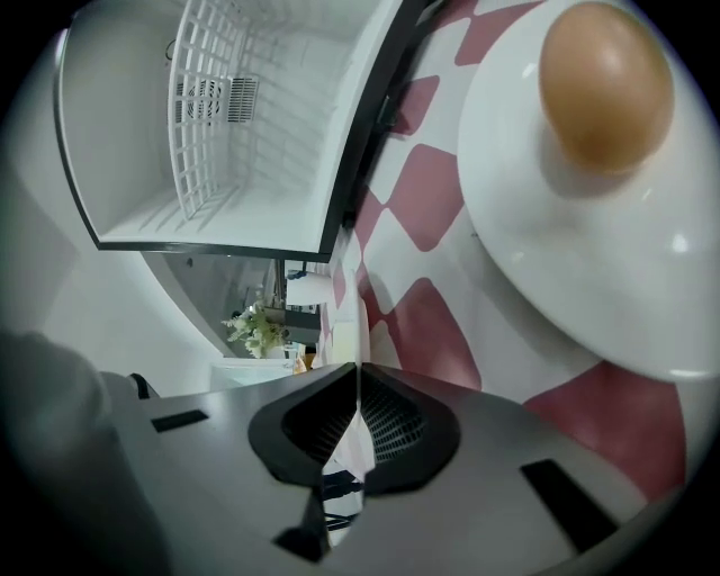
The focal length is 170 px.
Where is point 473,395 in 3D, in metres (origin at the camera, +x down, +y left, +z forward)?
(0.050, -0.050, 0.060)

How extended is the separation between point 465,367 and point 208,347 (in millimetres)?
3522

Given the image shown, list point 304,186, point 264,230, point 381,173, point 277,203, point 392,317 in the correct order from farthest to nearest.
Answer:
1. point 304,186
2. point 277,203
3. point 264,230
4. point 381,173
5. point 392,317

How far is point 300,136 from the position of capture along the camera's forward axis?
270mm

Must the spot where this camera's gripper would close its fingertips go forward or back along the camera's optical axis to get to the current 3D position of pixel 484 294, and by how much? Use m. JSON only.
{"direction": "back", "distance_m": 0.033}

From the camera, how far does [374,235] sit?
0.621 feet

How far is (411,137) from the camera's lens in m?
0.124

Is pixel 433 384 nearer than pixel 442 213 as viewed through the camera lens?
Yes

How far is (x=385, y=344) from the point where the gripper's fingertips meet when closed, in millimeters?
59

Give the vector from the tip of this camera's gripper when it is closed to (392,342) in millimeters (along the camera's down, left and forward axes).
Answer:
(-1, -35, 40)

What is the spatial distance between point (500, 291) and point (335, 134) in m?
0.227

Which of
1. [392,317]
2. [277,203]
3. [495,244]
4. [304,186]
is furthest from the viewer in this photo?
[304,186]

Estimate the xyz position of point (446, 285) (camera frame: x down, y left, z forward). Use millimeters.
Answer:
(1, -51, 97)

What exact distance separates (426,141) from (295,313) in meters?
0.475

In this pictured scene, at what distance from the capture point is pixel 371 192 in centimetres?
19.9

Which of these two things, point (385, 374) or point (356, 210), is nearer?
point (385, 374)

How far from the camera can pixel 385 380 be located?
0.276 ft

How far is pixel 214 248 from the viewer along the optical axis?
199mm

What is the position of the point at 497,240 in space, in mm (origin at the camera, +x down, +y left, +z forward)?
(-21, -65, 66)

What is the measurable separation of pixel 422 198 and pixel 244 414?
15.9 cm

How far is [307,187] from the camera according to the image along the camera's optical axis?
0.355m

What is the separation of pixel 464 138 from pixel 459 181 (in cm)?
3.0

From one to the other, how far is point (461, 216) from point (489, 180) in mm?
25

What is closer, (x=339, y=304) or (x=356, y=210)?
(x=356, y=210)

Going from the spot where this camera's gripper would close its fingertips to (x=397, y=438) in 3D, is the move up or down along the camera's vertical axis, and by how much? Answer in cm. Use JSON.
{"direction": "down", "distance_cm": 2.5}

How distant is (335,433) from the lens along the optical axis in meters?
0.081

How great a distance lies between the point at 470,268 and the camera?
0.266ft
